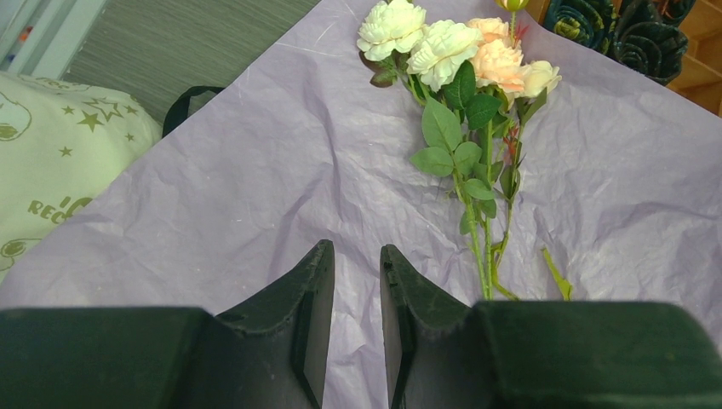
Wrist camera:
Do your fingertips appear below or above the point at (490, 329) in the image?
Above

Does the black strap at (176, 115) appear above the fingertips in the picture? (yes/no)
Yes

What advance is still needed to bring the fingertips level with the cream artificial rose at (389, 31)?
Approximately 271 millimeters

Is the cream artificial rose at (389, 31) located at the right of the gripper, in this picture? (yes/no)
Yes

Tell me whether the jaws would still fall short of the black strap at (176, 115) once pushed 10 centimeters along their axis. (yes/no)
Yes

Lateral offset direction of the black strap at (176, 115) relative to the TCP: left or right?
Left

